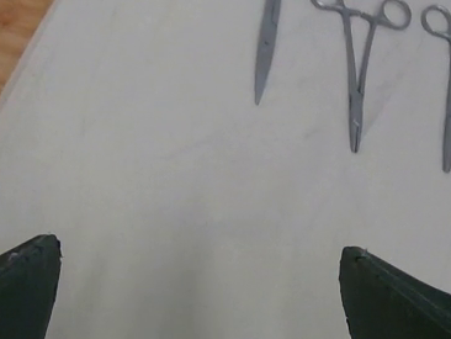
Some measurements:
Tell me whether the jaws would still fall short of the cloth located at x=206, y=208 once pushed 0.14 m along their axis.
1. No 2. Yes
1
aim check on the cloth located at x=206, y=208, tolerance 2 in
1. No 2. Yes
1
